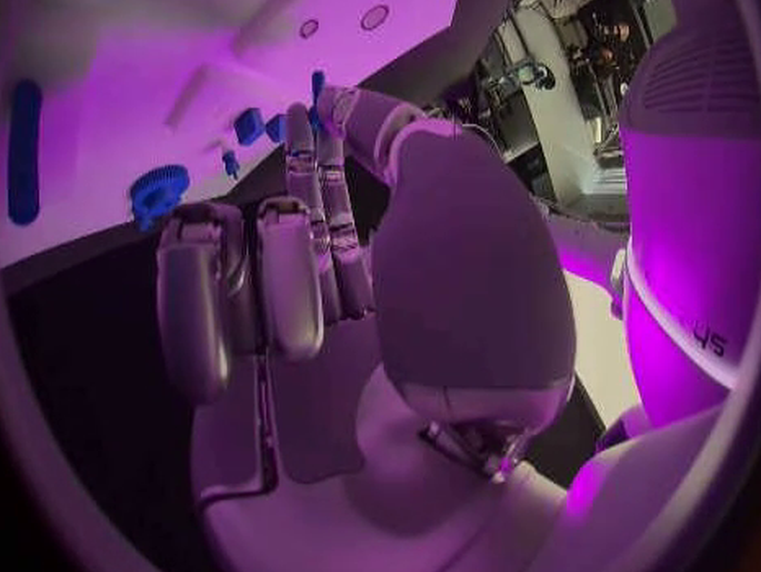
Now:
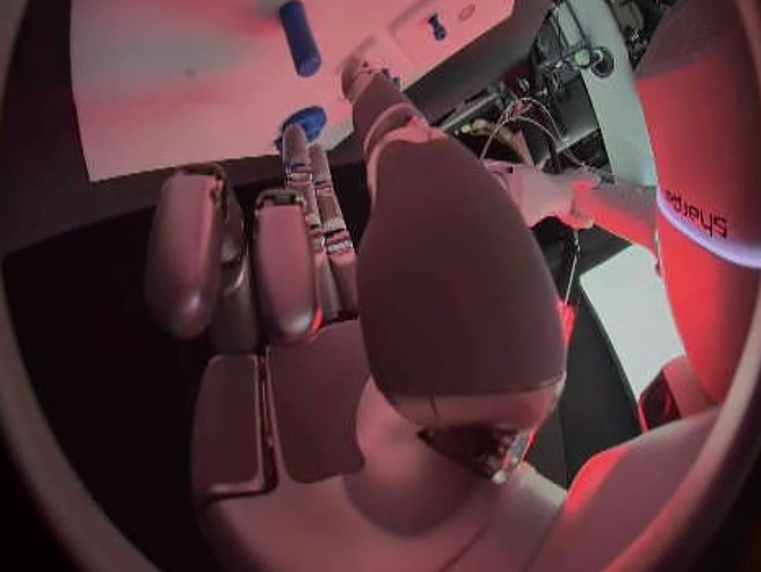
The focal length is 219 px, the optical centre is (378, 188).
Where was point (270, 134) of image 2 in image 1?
[124, 202]
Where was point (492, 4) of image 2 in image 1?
[423, 5]
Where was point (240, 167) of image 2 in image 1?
[114, 228]
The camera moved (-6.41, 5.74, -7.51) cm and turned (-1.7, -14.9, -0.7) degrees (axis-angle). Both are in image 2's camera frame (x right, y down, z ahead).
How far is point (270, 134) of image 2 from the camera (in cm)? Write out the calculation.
Same point in image 1: (124, 202)
Lens distortion: too large to triangulate
Depth ≈ 25.4 cm
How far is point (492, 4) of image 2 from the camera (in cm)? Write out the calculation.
Same point in image 1: (423, 5)
Lens distortion: too large to triangulate
Depth ≈ 21.6 cm
